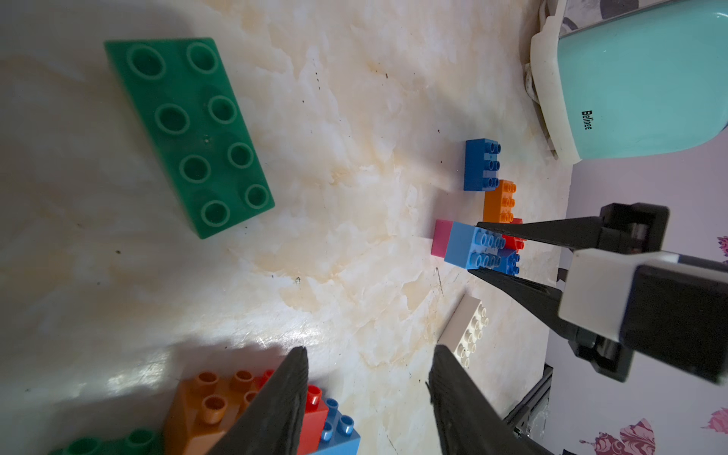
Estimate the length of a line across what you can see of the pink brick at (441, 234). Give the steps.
Physical span ≈ 3.1 cm
Edge pixels: (436, 256), (445, 220)
Span in pixels = √((445 − 436)² + (256 − 220)²) = 37 px
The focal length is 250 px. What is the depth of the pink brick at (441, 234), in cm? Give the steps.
Distance = focal length × physical span ÷ span in pixels = 250 × 3.1 ÷ 37 = 20.9 cm
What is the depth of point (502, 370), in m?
0.397
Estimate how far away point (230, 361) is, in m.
0.123
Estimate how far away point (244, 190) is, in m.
0.101
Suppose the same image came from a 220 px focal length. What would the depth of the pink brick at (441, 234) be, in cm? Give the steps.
Distance = focal length × physical span ÷ span in pixels = 220 × 3.1 ÷ 37 = 18.4 cm
